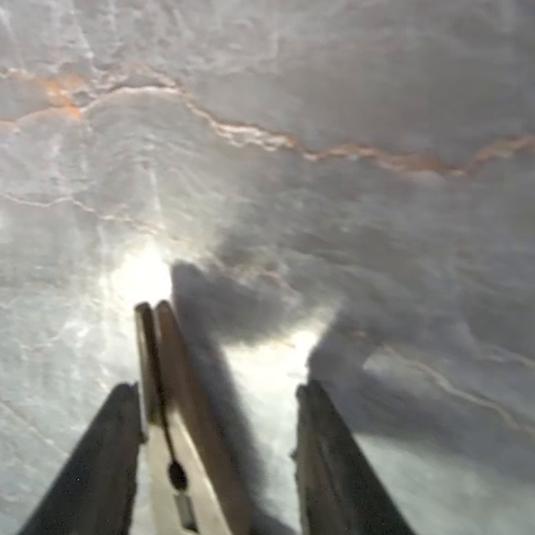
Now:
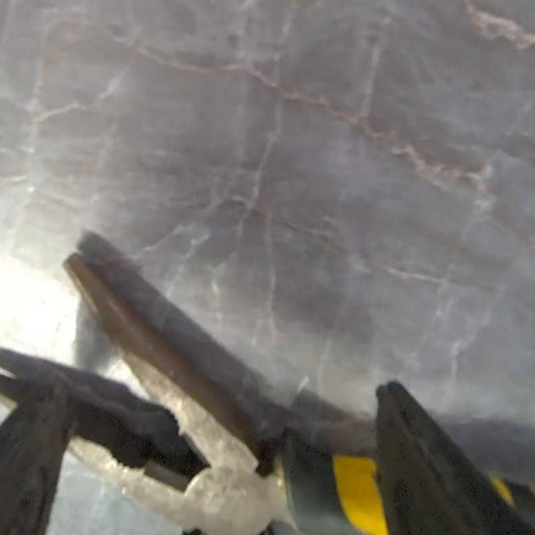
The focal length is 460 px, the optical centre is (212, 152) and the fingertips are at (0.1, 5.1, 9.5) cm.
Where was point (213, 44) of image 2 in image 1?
[44, 184]
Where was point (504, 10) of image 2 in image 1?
[243, 120]
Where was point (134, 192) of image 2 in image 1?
[33, 297]
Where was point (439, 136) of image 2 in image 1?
[228, 240]
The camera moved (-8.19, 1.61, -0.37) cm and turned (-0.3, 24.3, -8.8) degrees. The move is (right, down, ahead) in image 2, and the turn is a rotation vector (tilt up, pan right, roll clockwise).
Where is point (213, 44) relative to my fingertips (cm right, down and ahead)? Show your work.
Match in image 1: (44, 184)
Lens distortion: small
Corrected for the turn = (44, 184) rotated by (0.3, -24.3, 8.8) degrees = (-241, 139)
Disparity in x = -241 − 213 = -454 px
Pixels from centre = -241 − 212 = -453 px
Depth = (focal length × move right − pixels from centre × move ahead) / disparity = (460 × (-8.19) − (-453) × (-0.37)) / (-454) = (-3767.4 − 167.61) / (-454) = -3935.01 / (-454) = 8.7 cm
Right of the camera = (x − centre x) × depth / focal length = (213 − 212) × 8.7 / 460 = 0.0 cm
Down from the camera = (y − centre y) × depth / focal length = (44 − 152) × 8.7 / 460 = -2.0 cm
Offset = (right, down, depth) − fingertips = (0.0, -2.0, 8.7) − (0.1, 5.1, 9.5) = (-0.1, -7.1, -0.8) cm
Between the fingers? no
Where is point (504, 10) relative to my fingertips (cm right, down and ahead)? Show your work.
Match in image 1: (243, 120)
Lens distortion: small
Corrected for the turn = (243, 120) rotated by (0.3, -24.3, 8.8) degrees = (47, 105)
Disparity in x = 47 − 504 = -457 px
Pixels from centre = 47 − 212 = -165 px
Depth = (focal length × move right − pixels from centre × move ahead) / disparity = (460 × (-8.19) − (-165) × (-0.37)) / (-457) = (-3767.4 − 61.05) / (-457) = -3828.45 / (-457) = 8.4 cm
Right of the camera ≈ 5.3 cm
Down from the camera ≈ -2.4 cm
Offset = (right, down, depth) − fingertips = (5.3, -2.4, 8.4) − (0.1, 5.1, 9.5) = (5.2, -7.5, -1.1) cm
Between the fingers? no
